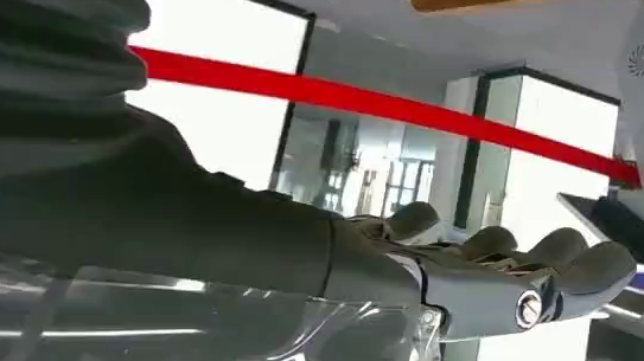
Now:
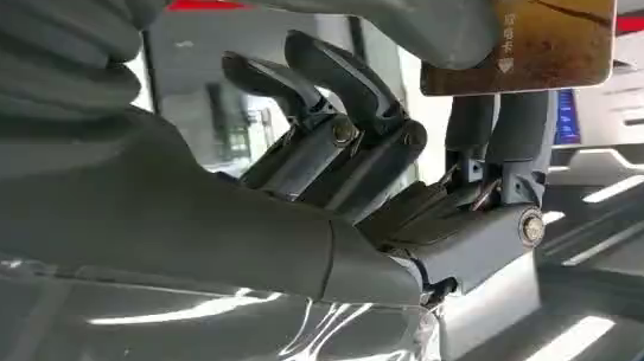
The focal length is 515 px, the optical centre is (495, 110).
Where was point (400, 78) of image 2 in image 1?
[503, 181]
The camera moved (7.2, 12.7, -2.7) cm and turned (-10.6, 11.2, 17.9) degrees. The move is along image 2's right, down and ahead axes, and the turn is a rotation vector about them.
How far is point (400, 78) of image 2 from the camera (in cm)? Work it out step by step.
Same point in image 1: (503, 181)
Lens distortion: small
Corrected for the turn = (503, 181) rotated by (10.6, -11.2, -17.9) degrees = (410, 97)
Disparity in y = 97 - 78 = 19 px
Pixels from centre = 97 - 110 = -13 px
Depth = (focal length × move down - pixels from centre × move ahead) / disparity = (515 × 12.7 - (-13) × (-2.7)) / 19 = (6540.5 - 35.1) / 19 = 6505.4 / 19 = 342.4 cm
